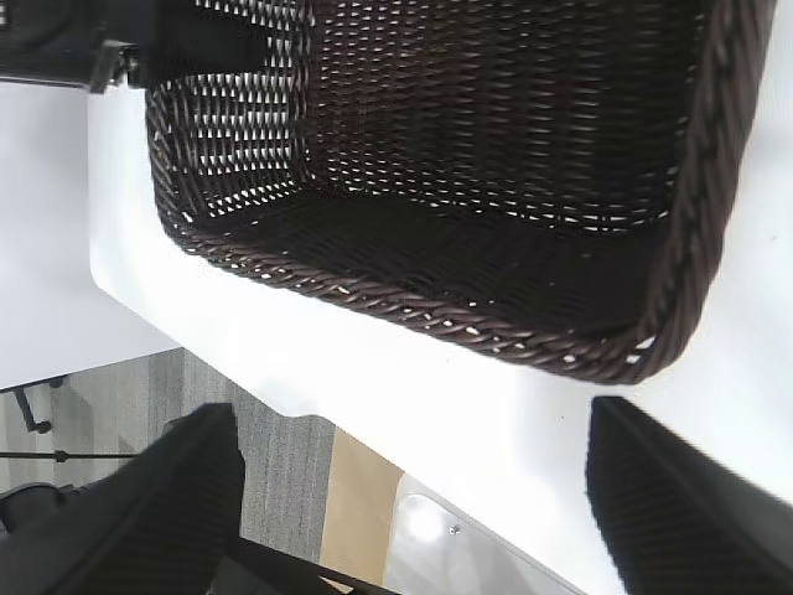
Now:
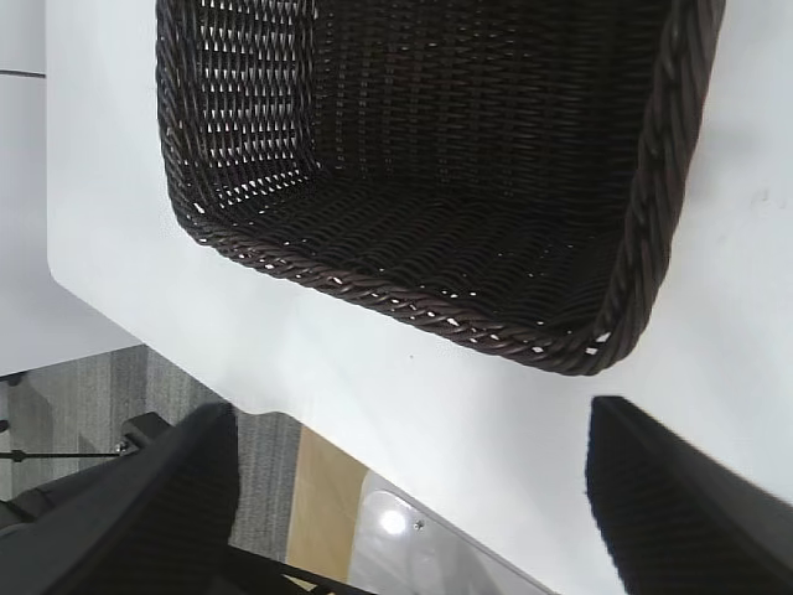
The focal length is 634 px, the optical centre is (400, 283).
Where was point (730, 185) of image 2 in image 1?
[777, 183]
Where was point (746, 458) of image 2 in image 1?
out of view
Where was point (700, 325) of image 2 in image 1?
[747, 327]
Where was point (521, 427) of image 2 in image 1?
[559, 431]
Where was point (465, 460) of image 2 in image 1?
[502, 465]
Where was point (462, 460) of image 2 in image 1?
[500, 465]
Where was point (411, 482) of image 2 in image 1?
[448, 487]
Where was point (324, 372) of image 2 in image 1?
[359, 375]
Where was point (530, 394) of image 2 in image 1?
[569, 398]
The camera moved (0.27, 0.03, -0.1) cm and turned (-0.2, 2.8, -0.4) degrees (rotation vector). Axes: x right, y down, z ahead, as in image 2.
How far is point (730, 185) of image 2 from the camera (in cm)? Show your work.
In image 1: (777, 183)
Lens distortion: small
Without the rotation = (777, 183) rotated by (0.2, -2.8, 0.4) degrees = (737, 186)
Shift in x = 737 - 730 = 7 px, too small to triangulate
Estimated depth ≈ 29.9 cm
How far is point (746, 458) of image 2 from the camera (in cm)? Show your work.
In image 1: out of view, so can't triangulate
Estimated depth ≈ 30.2 cm
